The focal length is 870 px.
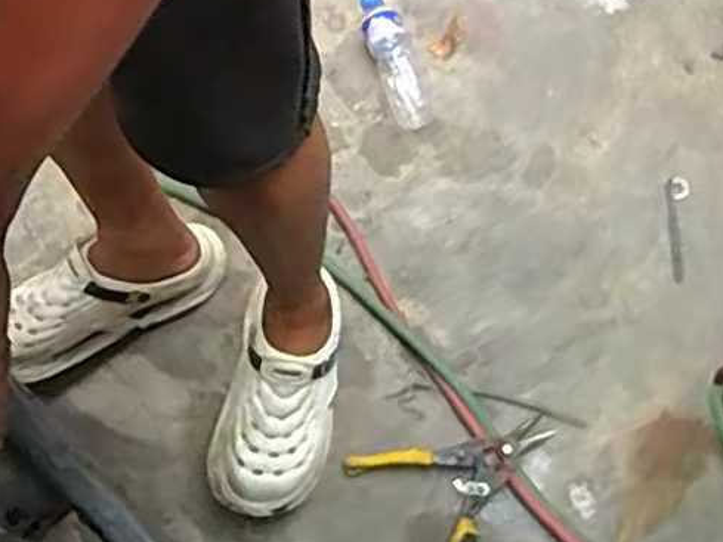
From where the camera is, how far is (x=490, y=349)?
3.547ft

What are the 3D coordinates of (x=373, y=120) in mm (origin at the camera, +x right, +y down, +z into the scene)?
(17, -213, 1196)

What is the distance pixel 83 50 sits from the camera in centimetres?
38.4

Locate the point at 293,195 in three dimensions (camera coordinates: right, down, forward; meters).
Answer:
(-0.060, -0.068, 0.758)

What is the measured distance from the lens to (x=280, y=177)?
2.426 feet

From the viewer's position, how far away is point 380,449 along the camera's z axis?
3.509 ft

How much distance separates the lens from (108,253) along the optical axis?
1026mm

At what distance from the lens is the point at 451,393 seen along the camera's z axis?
1.065 metres

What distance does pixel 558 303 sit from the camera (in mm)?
1106

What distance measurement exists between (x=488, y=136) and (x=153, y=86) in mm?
649

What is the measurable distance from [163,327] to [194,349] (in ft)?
0.181

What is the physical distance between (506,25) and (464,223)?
305 millimetres

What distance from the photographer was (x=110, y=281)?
3.341 feet

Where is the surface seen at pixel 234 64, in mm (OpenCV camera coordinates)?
(-91, -149, 610)

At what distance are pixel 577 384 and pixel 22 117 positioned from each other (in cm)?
83.9

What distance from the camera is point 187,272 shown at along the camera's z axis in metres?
1.063
